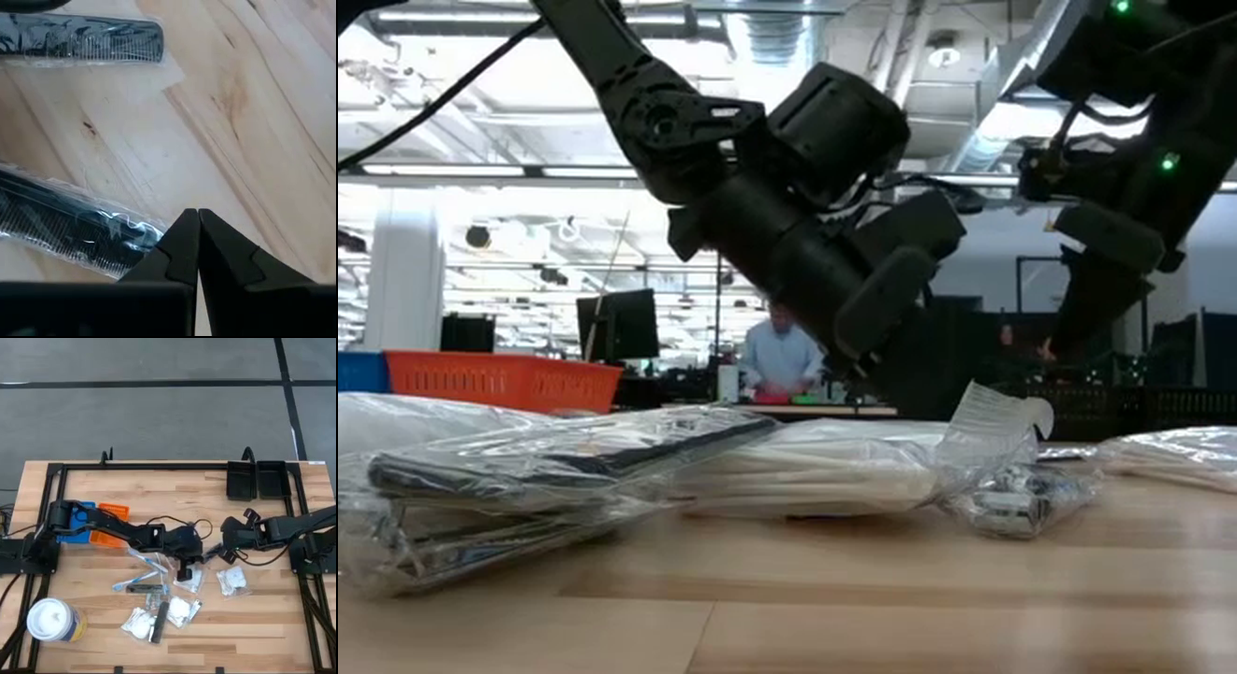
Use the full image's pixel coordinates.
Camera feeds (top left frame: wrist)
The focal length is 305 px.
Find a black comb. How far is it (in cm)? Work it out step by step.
Pixel: (49, 224)
Edges: (43, 250), (64, 192)
Size in the image = √((64 − 43)² + (250 − 192)²) = 62 px
True size ≈ 3.3 cm
Depth = focal length × true size ÷ size in the image = 305 × 3.3 ÷ 62 = 16.2 cm
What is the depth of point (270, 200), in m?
0.194
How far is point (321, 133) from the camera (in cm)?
21.3
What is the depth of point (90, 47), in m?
0.196
